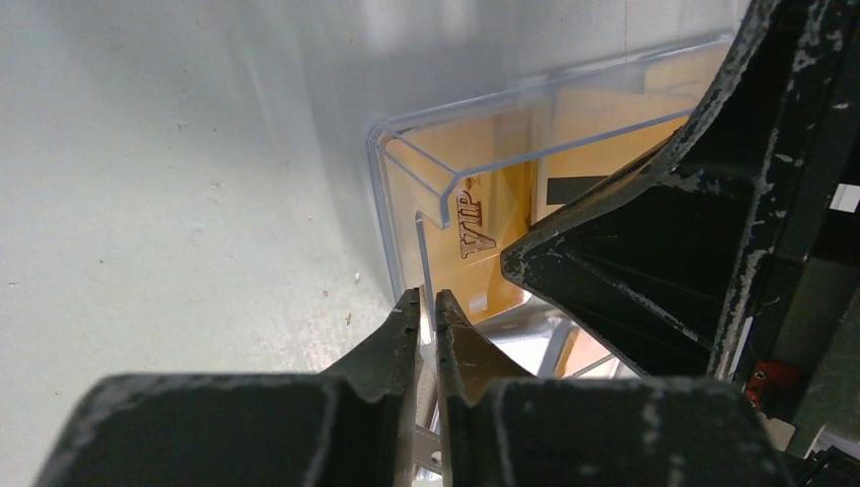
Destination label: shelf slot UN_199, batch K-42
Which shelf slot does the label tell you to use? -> UN_199
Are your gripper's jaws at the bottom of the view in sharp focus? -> No, they're blurry up close
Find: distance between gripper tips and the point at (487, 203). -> 4.2 cm
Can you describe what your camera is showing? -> Dark gripper jaws are at the edge of a clear plastic container with orange-yellow contents on a pale surface, with a scuffed black part on the right.
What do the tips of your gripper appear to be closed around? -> The edge of a clear plastic container
